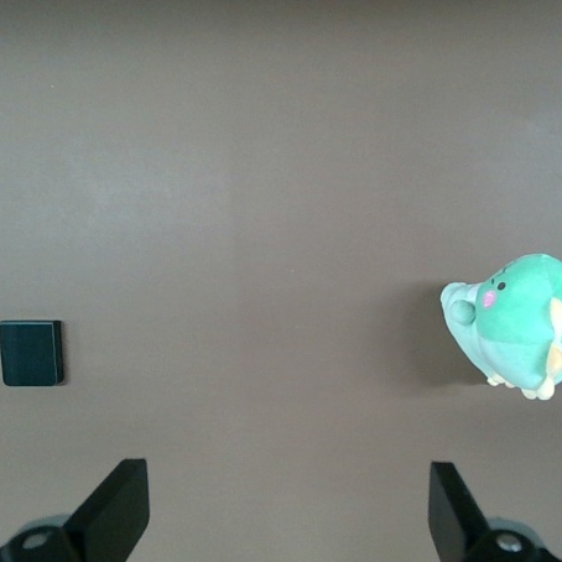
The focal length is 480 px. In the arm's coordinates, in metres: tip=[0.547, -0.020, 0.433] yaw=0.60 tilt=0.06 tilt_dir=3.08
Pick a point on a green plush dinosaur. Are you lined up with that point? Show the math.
Green plush dinosaur: at (524, 324)
Spot straight below the gripper: (330, 320)
Error right in the image ≈ 0.173 m
Error up in the image ≈ 0.016 m
Image right, in the arm's axes = (cos(yaw), sin(yaw)) = (cos(0.60), sin(0.60)) = (0.825, 0.565)
Image up, in the arm's axes = (-sin(yaw), cos(yaw)) = (-0.565, 0.825)
Move = error right * image right + error up * image up = 0.173 * (0.825, 0.565) + 0.016 * (-0.565, 0.825) = (0.134, 0.111) m
New position = tip + move = (0.547, -0.020) + (0.134, 0.111) = (0.681, 0.091) m
Length of the move = sqrt(0.134^2 + 0.111^2) = 0.174 m
Lined up (within 0.02 m)? 0.174 >= 0.02, so no
